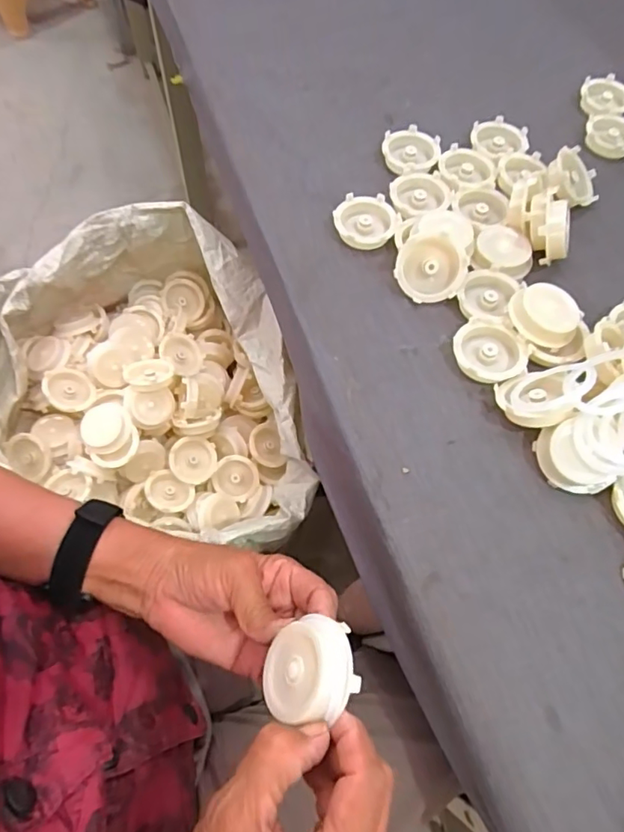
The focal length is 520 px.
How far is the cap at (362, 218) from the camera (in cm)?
49.3
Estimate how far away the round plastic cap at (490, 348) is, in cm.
43.0
